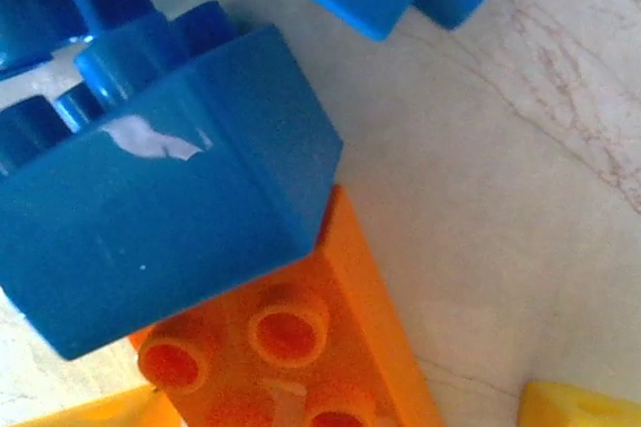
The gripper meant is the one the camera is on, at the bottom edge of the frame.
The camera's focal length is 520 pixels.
### Gripper vs the orange brick at pixel 290,376 in the camera picture: move up or move down to point straight at it?
Up.

### Which side would I find the blue brick at pixel 185,193 on relative to my fingers, left or right?
Left.

### need the TCP aimed at the blue brick at pixel 185,193, camera frame up or down?
Up.

